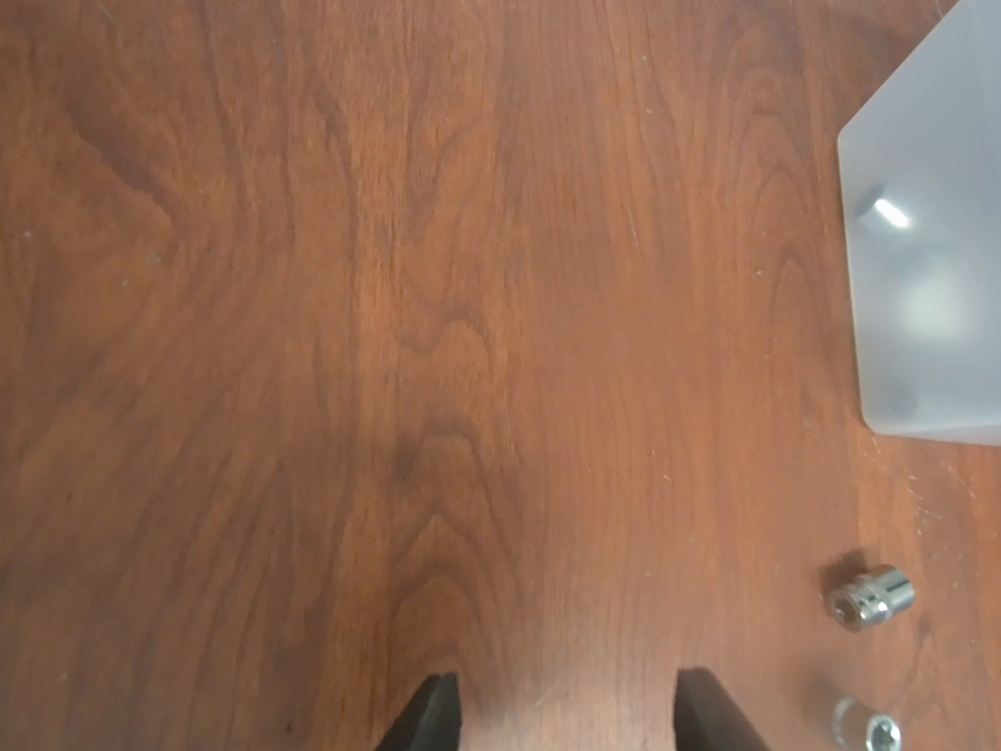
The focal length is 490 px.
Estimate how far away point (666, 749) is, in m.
0.151
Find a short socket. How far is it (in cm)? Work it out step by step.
Location: (878, 595)
Opposite edges: (835, 618), (907, 578)
Span in the image = √((907 − 835)² + (618 − 578)²) = 82 px
True span ≈ 2.9 cm
Distance = focal length × true span ÷ span in the image = 490 × 2.9 ÷ 82 = 17.3 cm
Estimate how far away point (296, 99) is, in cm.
14.8
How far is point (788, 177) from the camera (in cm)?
21.0
